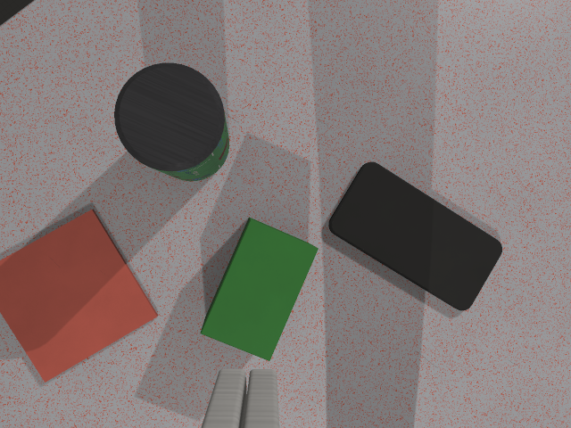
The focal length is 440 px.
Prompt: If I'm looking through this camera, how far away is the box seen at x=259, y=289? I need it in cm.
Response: 33.8cm.

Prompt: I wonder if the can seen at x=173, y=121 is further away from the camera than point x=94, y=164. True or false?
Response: False.

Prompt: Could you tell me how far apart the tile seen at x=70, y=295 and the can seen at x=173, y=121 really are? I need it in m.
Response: 0.202m.

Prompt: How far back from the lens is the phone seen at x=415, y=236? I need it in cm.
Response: 39.7cm.

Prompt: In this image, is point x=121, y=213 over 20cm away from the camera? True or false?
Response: True.

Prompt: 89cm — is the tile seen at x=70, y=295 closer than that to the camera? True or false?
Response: True.

